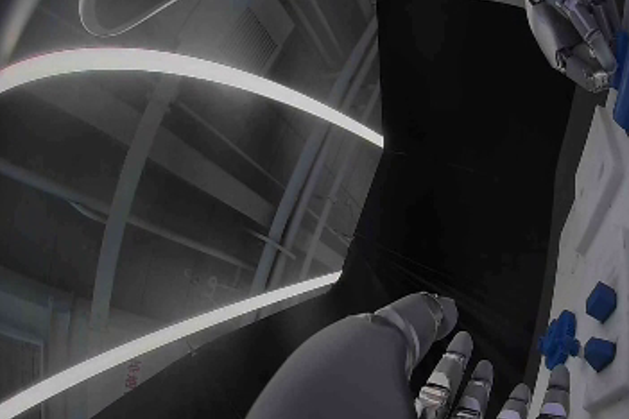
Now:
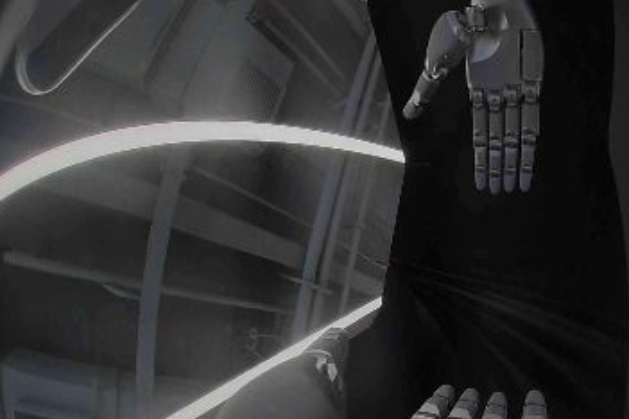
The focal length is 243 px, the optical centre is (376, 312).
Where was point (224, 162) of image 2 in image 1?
[210, 104]
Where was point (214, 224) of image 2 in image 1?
[189, 164]
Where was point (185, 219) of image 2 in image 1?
[162, 152]
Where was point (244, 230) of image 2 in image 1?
[218, 176]
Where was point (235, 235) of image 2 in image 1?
[208, 179]
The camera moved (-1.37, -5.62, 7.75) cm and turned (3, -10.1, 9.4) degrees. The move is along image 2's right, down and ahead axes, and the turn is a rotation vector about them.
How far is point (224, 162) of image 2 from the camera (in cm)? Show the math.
In image 1: (210, 104)
Lens distortion: too large to triangulate
Estimated depth: about 170.4 cm
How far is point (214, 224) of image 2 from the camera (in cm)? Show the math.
In image 1: (189, 164)
Lens distortion: too large to triangulate
Estimated depth: about 173.6 cm
